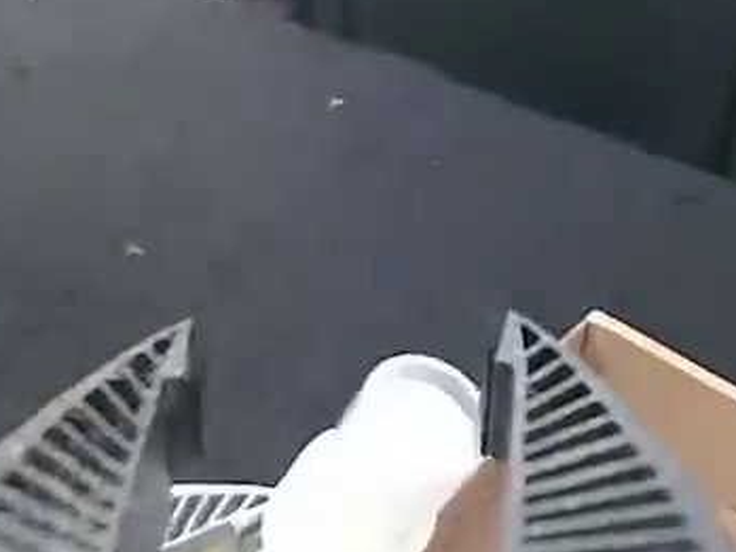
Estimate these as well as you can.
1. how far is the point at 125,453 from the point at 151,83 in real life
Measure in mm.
439 mm
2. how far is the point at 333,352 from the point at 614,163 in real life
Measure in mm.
170 mm
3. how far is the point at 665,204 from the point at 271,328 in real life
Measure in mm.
187 mm
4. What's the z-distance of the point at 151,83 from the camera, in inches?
20.1 in
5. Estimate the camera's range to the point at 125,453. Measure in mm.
98 mm
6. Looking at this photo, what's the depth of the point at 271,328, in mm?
399 mm
